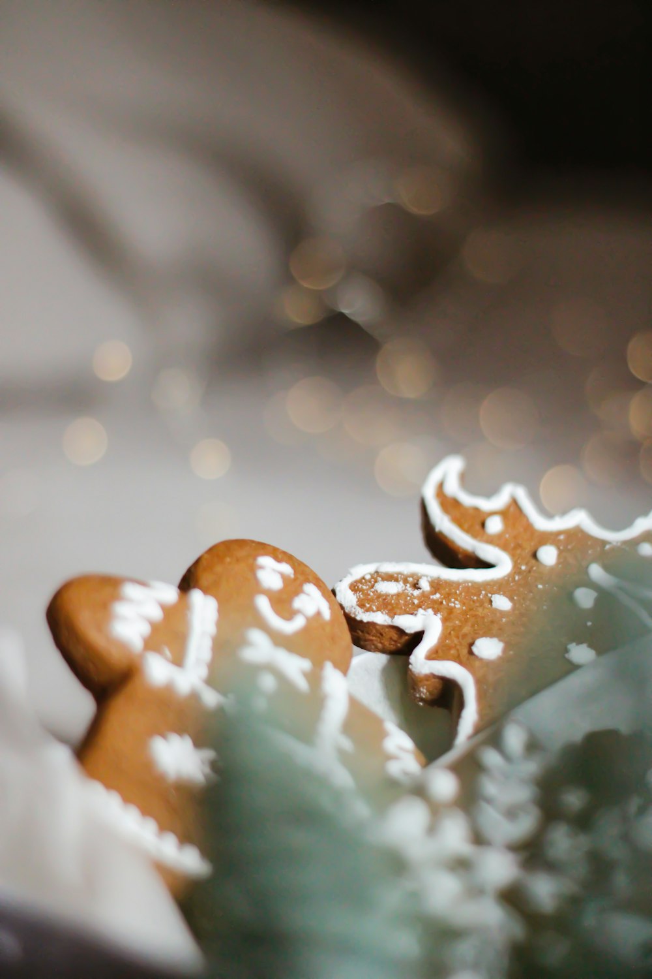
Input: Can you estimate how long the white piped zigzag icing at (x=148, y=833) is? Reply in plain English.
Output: Measured end to end, the white piped zigzag icing at (x=148, y=833) is approximately 3.0 cm.
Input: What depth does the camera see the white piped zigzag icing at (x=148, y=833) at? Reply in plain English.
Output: Along the camera's viewing axis, the white piped zigzag icing at (x=148, y=833) is 21.7 cm out.
